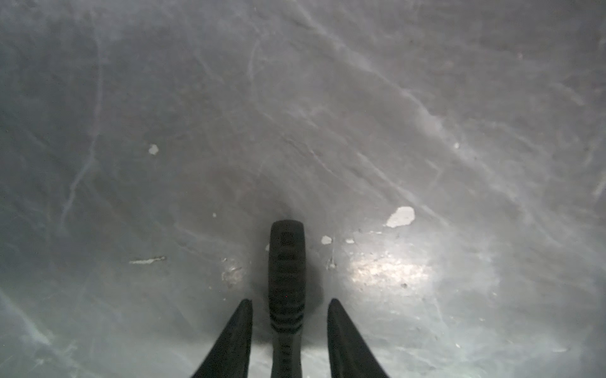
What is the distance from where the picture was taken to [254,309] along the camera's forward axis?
0.10 m

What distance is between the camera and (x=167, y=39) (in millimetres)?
91

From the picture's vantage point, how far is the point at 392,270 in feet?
0.32

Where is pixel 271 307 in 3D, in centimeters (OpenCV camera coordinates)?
(-0.8, 4.4, 8.5)

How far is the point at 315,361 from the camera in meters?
0.10

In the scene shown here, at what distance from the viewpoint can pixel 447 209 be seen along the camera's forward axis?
0.09 m

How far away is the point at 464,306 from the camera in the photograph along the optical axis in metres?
0.10

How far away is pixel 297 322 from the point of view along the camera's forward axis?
0.09m

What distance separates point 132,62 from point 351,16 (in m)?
0.10

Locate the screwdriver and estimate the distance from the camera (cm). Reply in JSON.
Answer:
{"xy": [286, 272], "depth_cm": 8.2}

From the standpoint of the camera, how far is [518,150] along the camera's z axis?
9.1cm

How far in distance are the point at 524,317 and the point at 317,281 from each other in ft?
0.32

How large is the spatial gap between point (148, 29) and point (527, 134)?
16.7 cm

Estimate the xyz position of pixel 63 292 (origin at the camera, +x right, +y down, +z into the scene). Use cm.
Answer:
(-11.4, 4.8, 10.5)

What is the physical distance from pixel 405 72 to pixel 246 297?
0.12 meters
